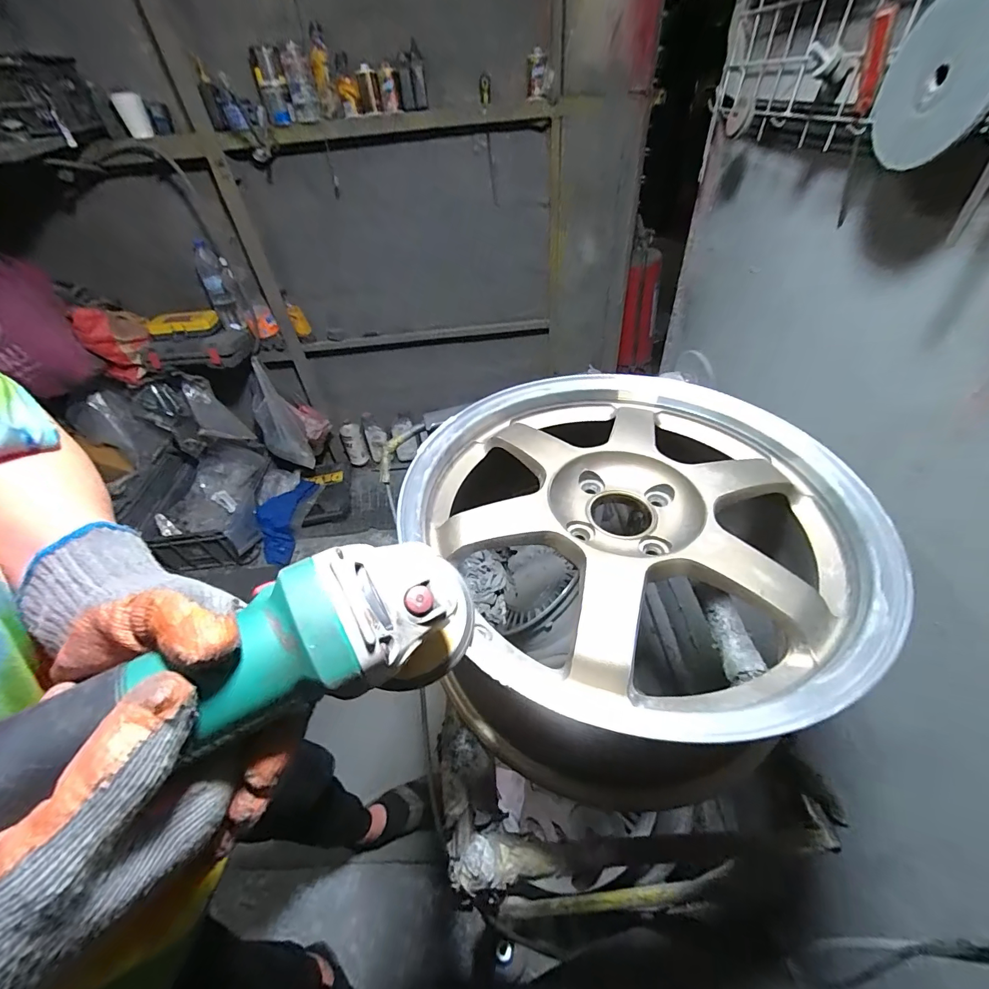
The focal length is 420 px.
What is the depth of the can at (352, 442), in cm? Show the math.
Endpoints: (347, 422), (362, 467)
Actual size ≈ 20.1 cm
Size in the image = √((362 - 347)² + (467 - 422)²) = 47 px
Distance from the camera = focal length × actual size / size in the image = 420 × 20.1 / 47 = 179.6 cm
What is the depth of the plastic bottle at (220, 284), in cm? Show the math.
Endpoints: (198, 238), (239, 330)
Actual size ≈ 32.5 cm
Size in the image = √((239 - 198)² + (330 - 238)²) = 101 px
Distance from the camera = focal length × actual size / size in the image = 420 × 32.5 / 101 = 135.1 cm
